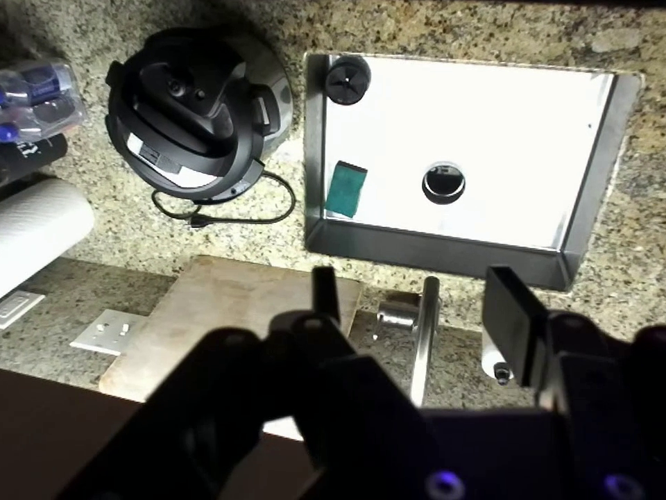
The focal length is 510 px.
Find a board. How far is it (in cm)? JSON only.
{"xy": [242, 291], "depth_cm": 103.9}
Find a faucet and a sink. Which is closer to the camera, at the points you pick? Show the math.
Faucet: at (426, 332), depth ≈ 72.3 cm
Sink: at (596, 173), depth ≈ 93.2 cm
Depths: 72.3 < 93.2
Closer: faucet
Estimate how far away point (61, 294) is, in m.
1.089
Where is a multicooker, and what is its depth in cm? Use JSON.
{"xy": [195, 118], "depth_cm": 68.9}
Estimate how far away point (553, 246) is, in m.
1.096
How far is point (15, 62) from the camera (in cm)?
95.1
